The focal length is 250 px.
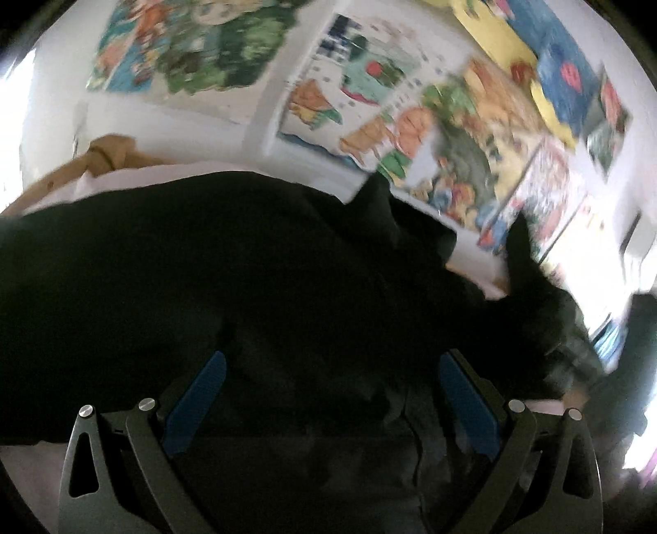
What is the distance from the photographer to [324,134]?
422 millimetres

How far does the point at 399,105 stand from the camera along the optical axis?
1.255ft

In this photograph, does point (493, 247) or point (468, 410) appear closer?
point (468, 410)

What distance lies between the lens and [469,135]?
1.356 feet

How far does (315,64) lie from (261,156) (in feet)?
0.69

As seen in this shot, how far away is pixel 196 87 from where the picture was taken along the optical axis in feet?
1.07

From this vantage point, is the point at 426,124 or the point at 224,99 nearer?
the point at 224,99

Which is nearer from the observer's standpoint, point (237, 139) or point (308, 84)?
point (308, 84)

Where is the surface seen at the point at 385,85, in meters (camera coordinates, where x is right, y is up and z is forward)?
(0.101, 0.346, 0.355)

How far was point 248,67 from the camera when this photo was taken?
31.6cm

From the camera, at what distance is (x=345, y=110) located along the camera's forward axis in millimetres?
386

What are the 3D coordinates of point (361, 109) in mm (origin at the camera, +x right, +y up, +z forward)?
(57, 304, 386)

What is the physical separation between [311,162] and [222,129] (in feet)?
0.63

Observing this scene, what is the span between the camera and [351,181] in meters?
0.49

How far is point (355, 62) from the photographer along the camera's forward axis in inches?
12.73

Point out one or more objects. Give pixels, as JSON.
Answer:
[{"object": "large black padded jacket", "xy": [246, 279]}, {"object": "pale pink table cover", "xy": [24, 460]}]

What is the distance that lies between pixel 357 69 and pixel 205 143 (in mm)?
323

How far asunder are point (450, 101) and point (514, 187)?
0.29 m
